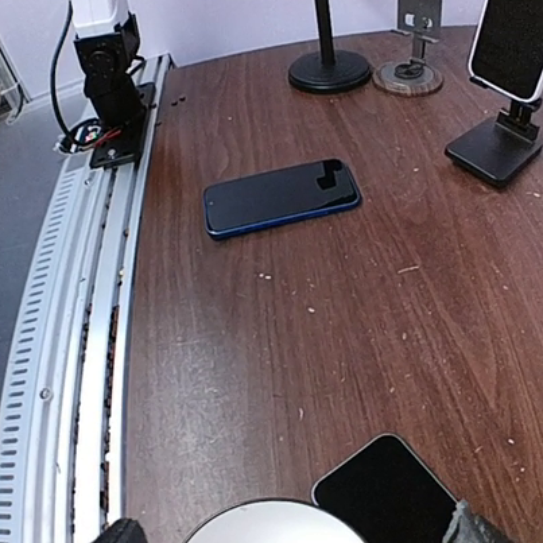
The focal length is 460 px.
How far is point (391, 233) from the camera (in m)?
0.397
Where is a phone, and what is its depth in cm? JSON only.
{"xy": [274, 198], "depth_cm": 43.4}
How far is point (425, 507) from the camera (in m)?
0.259
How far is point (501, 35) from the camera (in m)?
0.327
